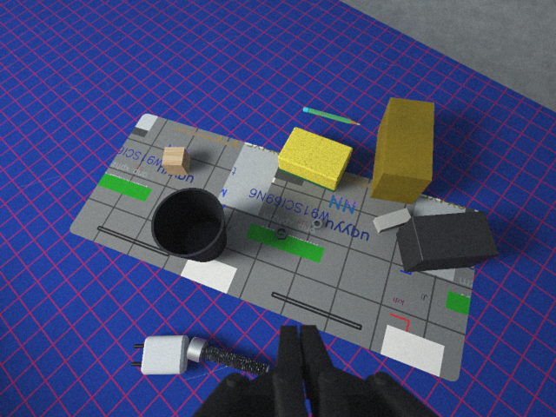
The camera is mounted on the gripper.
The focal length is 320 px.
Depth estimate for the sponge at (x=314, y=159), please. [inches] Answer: 17 inches
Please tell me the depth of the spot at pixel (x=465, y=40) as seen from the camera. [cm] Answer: 166 centimetres
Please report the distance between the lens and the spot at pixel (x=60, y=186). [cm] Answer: 48 centimetres
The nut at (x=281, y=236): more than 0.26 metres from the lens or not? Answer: yes
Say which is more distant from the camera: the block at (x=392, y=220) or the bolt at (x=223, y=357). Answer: the block
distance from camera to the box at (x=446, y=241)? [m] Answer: 0.35 metres
